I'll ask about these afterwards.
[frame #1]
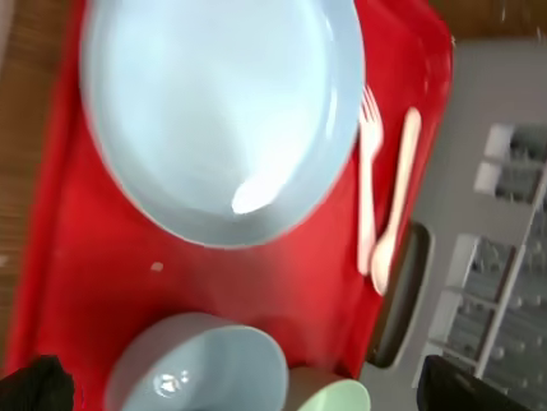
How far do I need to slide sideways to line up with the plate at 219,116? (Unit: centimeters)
1.5 centimeters to the left.
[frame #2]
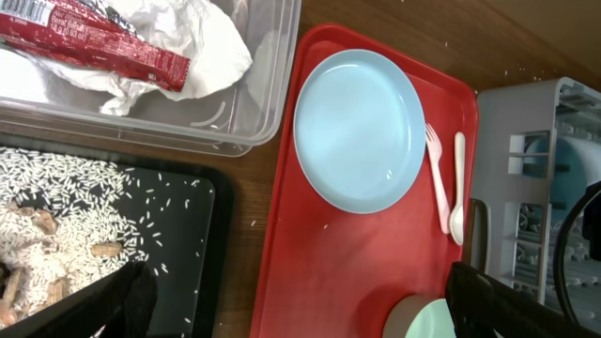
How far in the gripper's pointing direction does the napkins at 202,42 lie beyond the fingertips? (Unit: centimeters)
Close to 21.7 centimeters.
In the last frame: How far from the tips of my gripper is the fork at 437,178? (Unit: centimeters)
Distance is 37.1 centimeters.
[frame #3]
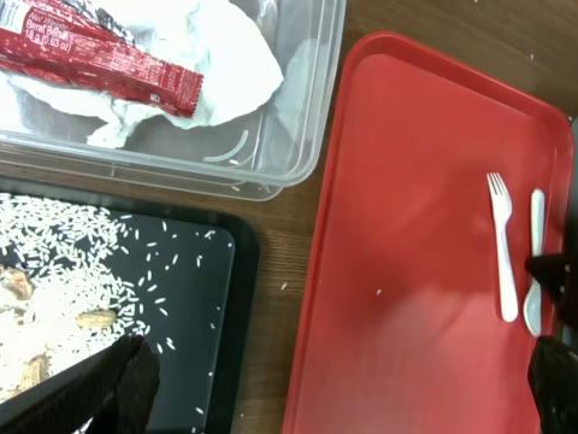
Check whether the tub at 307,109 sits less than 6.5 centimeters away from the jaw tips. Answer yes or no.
No.
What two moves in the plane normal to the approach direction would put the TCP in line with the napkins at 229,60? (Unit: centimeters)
Move the gripper 7.9 centimeters to the left and 5.2 centimeters up.
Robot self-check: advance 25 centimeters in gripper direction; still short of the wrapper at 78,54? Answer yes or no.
No.
